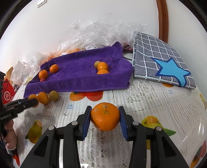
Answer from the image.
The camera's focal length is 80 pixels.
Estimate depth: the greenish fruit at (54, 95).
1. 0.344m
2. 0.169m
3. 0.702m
2
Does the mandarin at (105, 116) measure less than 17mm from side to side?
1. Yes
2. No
2
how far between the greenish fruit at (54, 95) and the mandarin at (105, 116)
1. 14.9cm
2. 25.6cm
1
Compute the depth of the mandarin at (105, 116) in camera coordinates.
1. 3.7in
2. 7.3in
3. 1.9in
1
